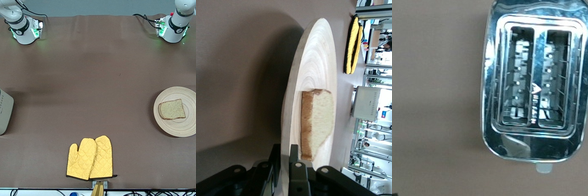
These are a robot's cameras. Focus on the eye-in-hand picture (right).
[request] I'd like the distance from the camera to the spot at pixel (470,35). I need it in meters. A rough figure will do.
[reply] The depth is 0.64 m.
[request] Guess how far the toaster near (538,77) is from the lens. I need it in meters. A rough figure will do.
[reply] Maybe 0.46 m.
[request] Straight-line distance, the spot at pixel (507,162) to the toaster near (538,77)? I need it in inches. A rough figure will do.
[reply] Just about 10 in.
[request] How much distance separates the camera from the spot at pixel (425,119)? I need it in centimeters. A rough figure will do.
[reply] Approximately 67 cm.
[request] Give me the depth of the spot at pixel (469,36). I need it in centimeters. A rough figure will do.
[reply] 64 cm, roughly.
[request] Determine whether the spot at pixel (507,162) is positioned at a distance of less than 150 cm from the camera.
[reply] Yes.
